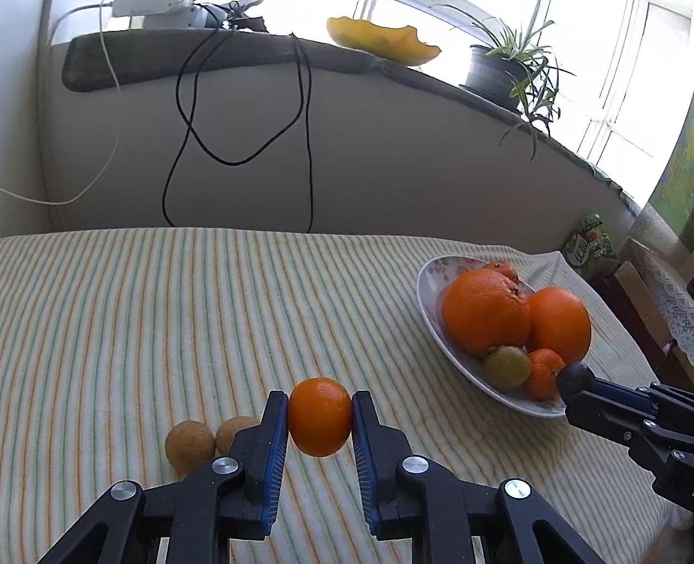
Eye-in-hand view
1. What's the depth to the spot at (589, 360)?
30.5cm
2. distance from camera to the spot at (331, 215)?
55.1cm
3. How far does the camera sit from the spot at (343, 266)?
30.0cm
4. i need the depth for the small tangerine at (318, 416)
10.2cm
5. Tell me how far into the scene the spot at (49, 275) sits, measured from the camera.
19.0cm
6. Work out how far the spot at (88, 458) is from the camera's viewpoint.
11.4cm
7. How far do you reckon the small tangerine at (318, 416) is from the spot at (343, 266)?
20.5cm
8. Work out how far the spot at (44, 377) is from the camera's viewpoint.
13.4cm
